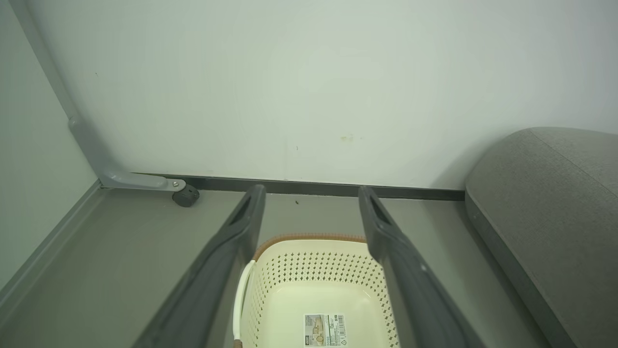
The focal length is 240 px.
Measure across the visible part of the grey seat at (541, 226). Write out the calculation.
Real size ≈ 45.0 cm
Edge pixels: (541, 127), (541, 328)
Size in pixels = 328 - 127 = 201 px
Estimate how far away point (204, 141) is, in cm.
59.0
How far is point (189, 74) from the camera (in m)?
0.484
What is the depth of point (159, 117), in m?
0.539
